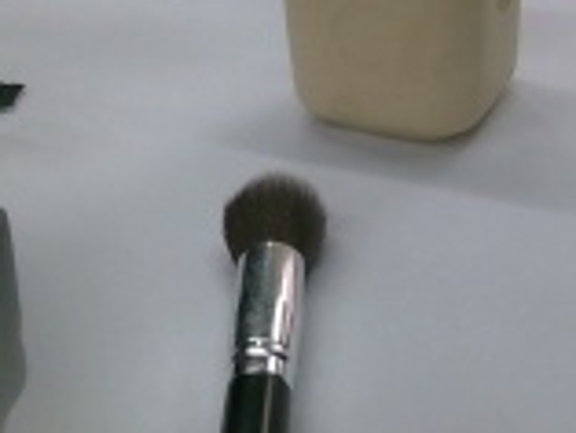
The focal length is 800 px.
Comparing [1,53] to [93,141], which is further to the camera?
[1,53]

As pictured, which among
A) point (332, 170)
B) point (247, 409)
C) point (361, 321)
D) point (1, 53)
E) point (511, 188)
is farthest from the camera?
point (1, 53)

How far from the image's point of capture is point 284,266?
23.3 centimetres

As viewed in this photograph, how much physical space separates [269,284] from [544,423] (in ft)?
0.27

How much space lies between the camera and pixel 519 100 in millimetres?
338

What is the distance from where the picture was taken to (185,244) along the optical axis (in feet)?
0.91

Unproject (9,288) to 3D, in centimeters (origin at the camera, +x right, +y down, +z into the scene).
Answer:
(-2.9, 0.7, 8.6)

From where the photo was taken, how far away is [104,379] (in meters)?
0.23

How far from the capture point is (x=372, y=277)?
25.2 centimetres

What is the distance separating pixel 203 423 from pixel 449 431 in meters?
0.06

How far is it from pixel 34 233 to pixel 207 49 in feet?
0.54

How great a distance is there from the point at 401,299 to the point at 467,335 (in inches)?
0.97

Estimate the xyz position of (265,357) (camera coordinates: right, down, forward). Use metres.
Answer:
(-0.005, 0.036, 0.207)

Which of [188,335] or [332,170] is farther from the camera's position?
[332,170]

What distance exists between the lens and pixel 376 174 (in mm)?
302

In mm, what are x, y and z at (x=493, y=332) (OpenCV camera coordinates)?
(59, 33, 226)

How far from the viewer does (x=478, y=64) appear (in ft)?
0.98

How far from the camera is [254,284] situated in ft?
0.76

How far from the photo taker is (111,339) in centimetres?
24.3

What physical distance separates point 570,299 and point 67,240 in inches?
6.73

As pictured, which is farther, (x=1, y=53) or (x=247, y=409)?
(x=1, y=53)

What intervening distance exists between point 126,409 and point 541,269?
0.427 ft

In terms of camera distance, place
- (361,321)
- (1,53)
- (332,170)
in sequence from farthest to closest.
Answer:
(1,53), (332,170), (361,321)
